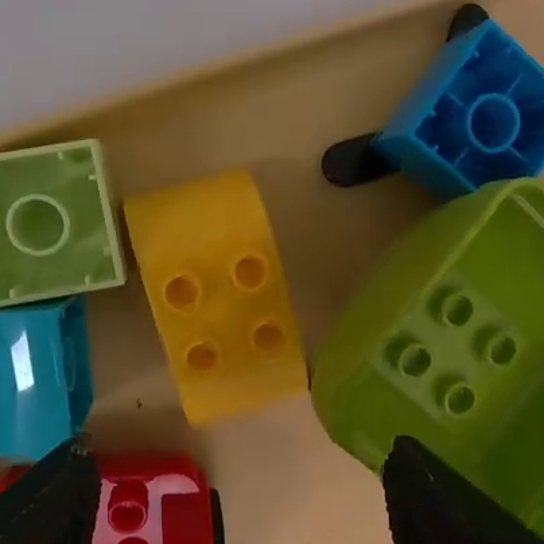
hand-frame displacement to the pale green block near [37, 222]: 5 centimeters to the left, 3 centimeters up and 4 centimeters forward
gap fingertips the yellow block near [222, 296]: 4 centimeters
